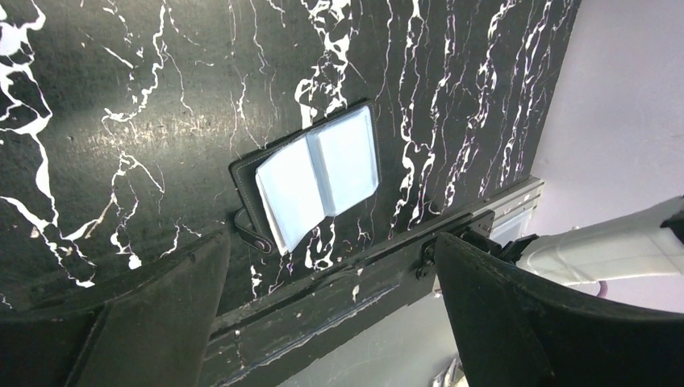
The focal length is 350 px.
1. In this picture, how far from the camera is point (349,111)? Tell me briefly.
Point (349,111) is at a depth of 34 cm.
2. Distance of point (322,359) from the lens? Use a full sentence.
From the viewpoint of this photo, point (322,359) is 48 cm away.
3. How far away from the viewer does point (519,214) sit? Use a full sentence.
The estimated depth of point (519,214) from the camera is 73 cm.
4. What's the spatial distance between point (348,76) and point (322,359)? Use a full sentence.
Measured point to point, point (348,76) and point (322,359) are 37 cm apart.
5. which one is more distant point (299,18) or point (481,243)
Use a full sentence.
Of point (299,18) and point (481,243), the more remote from the camera is point (481,243).
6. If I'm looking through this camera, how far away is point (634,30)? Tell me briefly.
The distance between the lens and point (634,30) is 55 cm.
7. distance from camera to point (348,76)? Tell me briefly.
The photo places point (348,76) at a depth of 33 cm.
